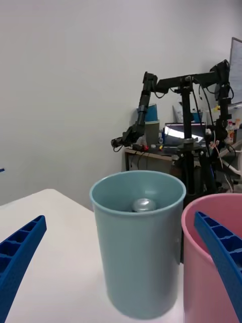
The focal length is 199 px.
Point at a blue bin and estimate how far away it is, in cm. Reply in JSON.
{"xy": [136, 252], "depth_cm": 29.6}
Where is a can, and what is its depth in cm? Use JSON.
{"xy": [144, 204], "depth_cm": 40.4}
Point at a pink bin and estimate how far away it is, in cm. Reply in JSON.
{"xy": [207, 262], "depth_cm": 19.3}
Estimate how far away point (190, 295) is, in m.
0.240
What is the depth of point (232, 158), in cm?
211.0
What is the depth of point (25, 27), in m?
1.178
